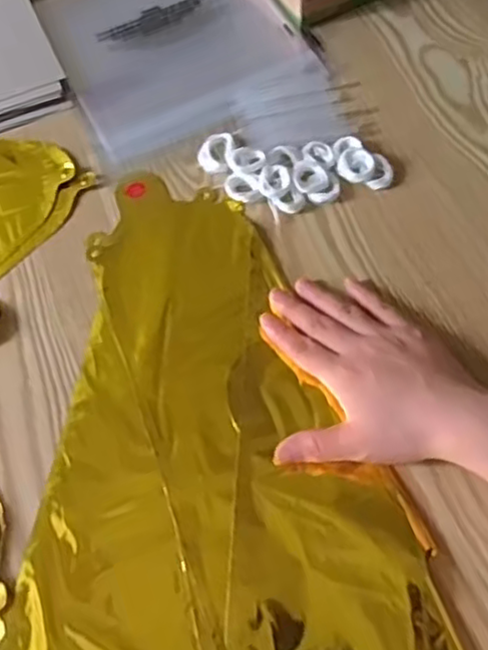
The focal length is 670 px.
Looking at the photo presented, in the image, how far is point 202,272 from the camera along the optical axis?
49.5 cm

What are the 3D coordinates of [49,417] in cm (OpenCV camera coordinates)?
(-12.9, 6.0, 46.1)

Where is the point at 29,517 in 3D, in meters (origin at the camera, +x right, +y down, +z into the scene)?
(-0.132, 0.117, 0.436)

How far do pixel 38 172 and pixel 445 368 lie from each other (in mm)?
351

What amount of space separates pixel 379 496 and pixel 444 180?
0.25 meters

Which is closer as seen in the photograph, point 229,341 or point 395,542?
point 395,542

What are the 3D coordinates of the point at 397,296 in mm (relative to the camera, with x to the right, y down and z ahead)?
(109, -21, 477)

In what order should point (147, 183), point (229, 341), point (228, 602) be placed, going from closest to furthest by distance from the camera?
point (228, 602), point (229, 341), point (147, 183)

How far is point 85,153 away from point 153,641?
35.8cm

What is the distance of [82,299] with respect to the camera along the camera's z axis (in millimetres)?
493

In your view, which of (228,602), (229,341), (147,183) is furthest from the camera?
(147,183)

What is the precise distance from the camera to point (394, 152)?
0.53m

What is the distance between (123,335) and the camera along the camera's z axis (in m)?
0.48

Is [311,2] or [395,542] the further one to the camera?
[311,2]

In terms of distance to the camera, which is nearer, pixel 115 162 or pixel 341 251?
pixel 341 251

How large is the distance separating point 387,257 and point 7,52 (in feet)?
1.31

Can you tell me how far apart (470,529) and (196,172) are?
31.9 centimetres

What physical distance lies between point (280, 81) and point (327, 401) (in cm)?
28.8

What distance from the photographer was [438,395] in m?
0.40

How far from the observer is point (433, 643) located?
15.31 inches

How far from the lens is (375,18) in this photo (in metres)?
0.59

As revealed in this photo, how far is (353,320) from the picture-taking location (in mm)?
451

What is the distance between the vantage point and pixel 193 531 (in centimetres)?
42.1
